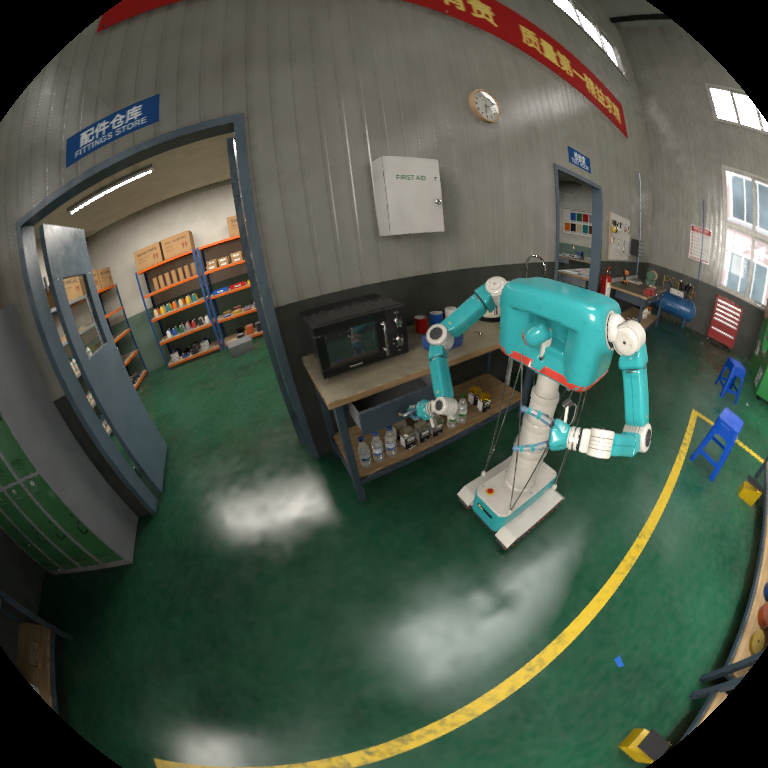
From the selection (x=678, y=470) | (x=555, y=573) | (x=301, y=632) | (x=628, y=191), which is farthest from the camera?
(x=628, y=191)

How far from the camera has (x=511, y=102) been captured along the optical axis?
129.0 cm

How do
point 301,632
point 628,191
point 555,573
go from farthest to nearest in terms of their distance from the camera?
point 628,191 → point 555,573 → point 301,632

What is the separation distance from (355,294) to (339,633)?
5.916 feet

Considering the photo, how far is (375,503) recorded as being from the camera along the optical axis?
5.227 feet

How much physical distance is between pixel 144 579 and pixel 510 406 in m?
2.868

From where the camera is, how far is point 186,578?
109.6cm

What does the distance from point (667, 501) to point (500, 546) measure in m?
1.322

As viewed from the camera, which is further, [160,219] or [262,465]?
[160,219]

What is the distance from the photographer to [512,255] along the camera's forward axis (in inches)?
78.02

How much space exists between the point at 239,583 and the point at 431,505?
121.8 cm

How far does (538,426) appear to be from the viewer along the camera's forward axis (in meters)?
1.043

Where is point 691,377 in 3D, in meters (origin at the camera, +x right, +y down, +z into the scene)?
(4.078, -0.086, 2.085)

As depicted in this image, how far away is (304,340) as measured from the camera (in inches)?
61.37

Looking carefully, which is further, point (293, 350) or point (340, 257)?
point (293, 350)

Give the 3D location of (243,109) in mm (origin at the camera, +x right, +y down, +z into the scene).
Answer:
(-712, -1391, 793)

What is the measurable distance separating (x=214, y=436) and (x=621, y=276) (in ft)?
19.863

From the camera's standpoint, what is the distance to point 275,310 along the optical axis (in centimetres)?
140.5

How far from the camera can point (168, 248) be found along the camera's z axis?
3.076 m

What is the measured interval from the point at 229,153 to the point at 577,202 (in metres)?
7.797

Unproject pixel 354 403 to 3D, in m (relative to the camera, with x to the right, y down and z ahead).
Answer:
(-0.148, 0.098, 1.397)

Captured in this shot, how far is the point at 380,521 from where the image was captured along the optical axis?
1479 millimetres

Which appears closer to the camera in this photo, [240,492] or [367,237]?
[367,237]
